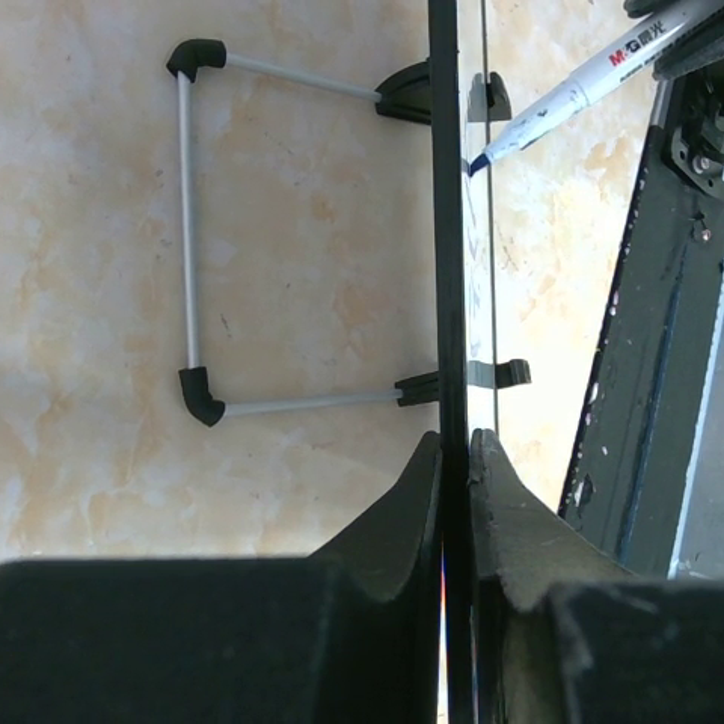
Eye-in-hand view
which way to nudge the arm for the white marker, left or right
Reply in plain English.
Right.

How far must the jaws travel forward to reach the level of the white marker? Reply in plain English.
Around 8.3 cm forward.

